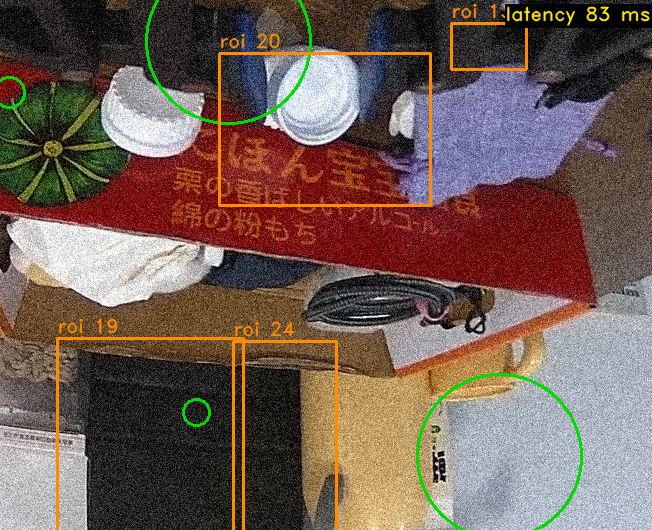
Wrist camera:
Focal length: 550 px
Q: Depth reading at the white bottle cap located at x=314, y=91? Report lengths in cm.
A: 15
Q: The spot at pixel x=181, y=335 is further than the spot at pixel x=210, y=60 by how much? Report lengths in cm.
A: 32
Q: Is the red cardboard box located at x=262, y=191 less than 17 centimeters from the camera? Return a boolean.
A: false
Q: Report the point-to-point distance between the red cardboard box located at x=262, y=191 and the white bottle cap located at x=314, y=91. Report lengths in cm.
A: 8
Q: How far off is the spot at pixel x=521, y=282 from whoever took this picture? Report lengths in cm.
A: 27
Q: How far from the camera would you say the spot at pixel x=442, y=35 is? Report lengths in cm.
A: 8
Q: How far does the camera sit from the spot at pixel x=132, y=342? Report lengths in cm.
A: 40
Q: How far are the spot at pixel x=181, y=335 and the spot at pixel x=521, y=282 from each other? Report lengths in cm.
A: 26
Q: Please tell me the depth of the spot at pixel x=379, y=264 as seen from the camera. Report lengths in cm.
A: 23
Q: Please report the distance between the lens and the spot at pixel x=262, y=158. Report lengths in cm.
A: 23
